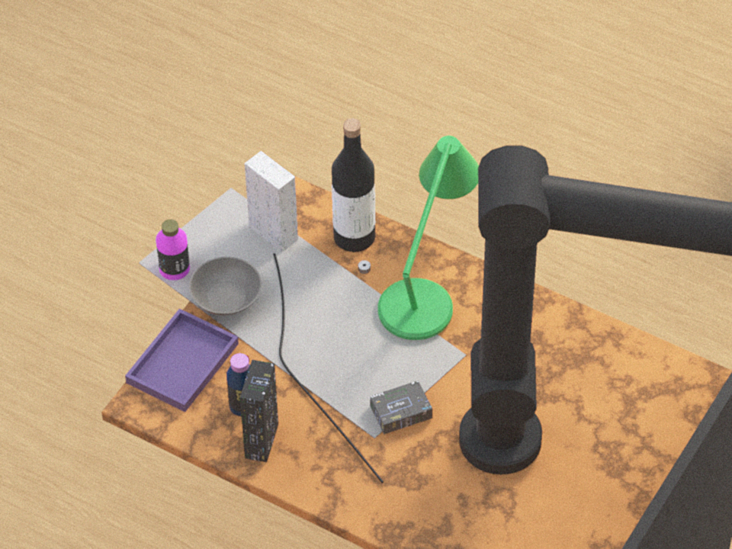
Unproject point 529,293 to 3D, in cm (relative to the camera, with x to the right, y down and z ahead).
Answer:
(25.5, 2.9, 411.5)

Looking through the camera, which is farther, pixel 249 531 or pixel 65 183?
pixel 65 183

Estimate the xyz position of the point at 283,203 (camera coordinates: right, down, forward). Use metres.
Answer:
(-0.146, -0.124, 4.641)

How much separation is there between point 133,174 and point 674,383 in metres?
1.72

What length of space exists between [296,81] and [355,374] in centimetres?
158.3

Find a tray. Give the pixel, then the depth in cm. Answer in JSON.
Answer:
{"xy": [181, 360], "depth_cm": 459.0}

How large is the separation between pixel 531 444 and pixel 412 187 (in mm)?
1480

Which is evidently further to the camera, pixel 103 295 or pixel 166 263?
pixel 103 295

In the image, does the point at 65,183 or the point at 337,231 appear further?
the point at 65,183

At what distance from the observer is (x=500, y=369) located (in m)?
4.25

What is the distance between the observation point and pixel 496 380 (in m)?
4.28

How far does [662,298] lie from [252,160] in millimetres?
1307

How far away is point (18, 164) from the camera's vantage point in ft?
19.27

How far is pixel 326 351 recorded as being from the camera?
181.01 inches

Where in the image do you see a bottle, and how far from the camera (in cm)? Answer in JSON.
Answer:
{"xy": [172, 251], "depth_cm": 463.6}

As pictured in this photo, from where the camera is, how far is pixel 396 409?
4483mm

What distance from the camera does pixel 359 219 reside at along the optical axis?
467.1 cm

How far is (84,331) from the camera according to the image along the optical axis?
5581 mm

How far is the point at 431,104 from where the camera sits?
597.2cm
